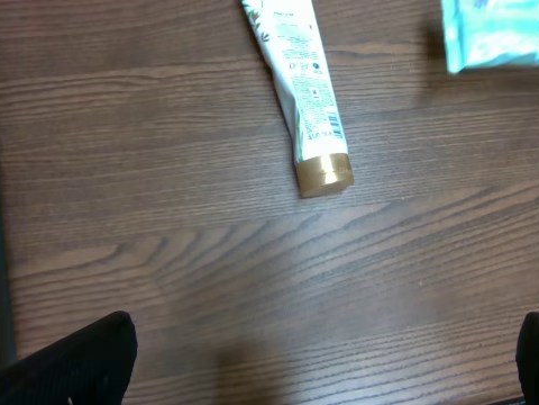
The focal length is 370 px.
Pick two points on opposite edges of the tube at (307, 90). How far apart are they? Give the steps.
True size: about 5.0 cm
Edges: (279, 99), (331, 83)
Size in the image = sqrt((331 - 279)^2 + (99 - 83)^2) = 54 px
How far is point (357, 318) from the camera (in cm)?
34.4
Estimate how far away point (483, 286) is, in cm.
35.9
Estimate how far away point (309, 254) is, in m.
0.344
